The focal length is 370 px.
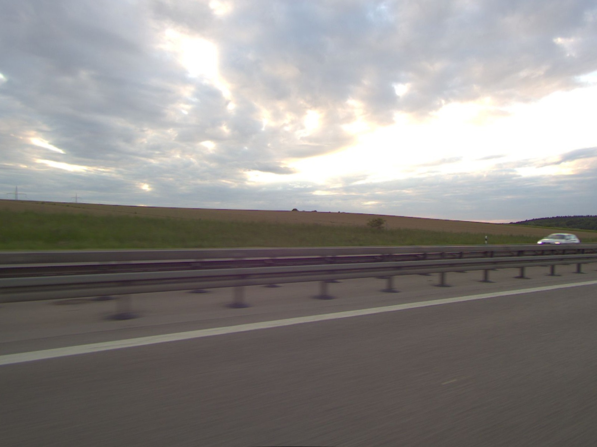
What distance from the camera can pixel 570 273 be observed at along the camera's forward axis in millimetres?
13715

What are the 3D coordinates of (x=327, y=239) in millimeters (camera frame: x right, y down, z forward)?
(2498, 1296, 31212)

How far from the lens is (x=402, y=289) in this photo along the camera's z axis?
9.23 m

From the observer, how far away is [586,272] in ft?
45.2

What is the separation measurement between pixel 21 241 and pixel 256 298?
18.6m

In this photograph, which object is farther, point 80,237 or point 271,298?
point 80,237

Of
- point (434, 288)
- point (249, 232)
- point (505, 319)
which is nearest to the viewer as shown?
point (505, 319)

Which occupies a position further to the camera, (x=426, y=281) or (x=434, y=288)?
(x=426, y=281)

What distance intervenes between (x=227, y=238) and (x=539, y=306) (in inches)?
876

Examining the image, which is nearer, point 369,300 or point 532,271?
point 369,300

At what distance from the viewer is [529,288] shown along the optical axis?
9.45 metres

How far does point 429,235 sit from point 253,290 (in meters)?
33.7

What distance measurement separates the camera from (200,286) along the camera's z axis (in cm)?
619

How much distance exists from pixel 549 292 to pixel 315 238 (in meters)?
22.0

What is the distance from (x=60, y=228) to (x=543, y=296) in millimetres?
24805

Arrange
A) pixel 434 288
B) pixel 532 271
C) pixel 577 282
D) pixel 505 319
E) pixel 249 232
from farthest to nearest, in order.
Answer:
pixel 249 232
pixel 532 271
pixel 577 282
pixel 434 288
pixel 505 319

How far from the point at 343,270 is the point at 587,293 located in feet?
19.9

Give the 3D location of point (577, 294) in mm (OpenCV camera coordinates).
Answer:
(6641, 1615, 8785)

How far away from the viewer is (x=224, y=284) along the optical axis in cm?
641

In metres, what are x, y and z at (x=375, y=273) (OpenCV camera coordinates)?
(1.73, 1.08, 8.29)

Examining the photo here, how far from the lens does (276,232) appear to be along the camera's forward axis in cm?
3257

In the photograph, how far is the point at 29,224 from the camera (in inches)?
844

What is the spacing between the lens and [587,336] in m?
5.29
